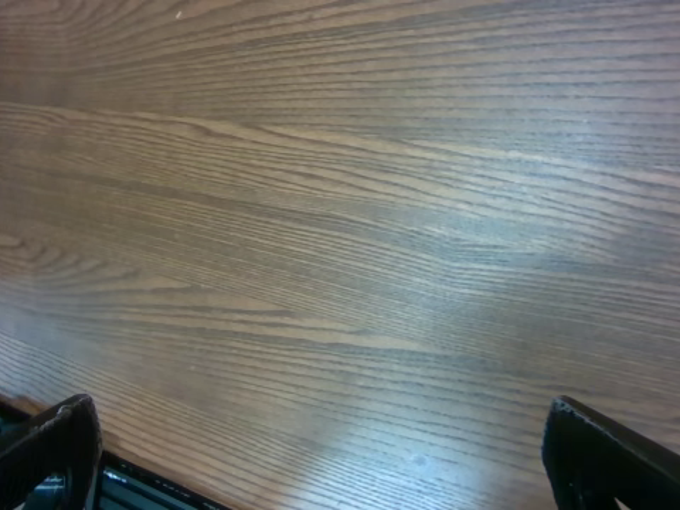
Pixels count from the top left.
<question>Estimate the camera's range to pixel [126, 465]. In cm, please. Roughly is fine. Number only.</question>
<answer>48</answer>
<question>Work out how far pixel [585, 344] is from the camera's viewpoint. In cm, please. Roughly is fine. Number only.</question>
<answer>34</answer>
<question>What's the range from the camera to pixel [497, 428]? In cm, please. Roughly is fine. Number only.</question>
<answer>36</answer>
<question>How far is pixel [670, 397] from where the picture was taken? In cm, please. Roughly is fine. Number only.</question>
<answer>33</answer>
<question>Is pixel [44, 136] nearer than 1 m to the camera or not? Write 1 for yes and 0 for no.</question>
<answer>1</answer>
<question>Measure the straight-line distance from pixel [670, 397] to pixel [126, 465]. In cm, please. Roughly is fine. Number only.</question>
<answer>50</answer>
